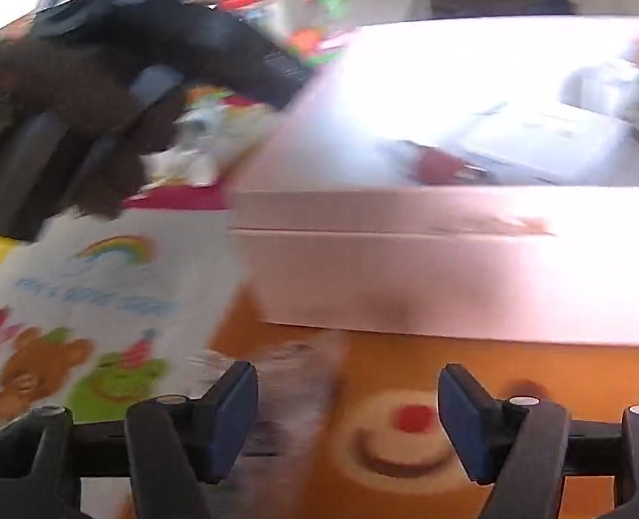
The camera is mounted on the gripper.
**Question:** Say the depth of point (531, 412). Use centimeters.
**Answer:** 8.8 centimeters.

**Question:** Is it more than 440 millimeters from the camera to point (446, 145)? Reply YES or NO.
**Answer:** NO.

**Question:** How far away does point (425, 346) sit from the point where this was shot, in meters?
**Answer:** 0.212 meters.

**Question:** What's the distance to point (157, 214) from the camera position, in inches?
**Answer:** 13.4 inches.

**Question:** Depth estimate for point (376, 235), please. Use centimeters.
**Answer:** 18.8 centimeters.

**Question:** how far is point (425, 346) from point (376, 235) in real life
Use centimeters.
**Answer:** 5.3 centimeters.

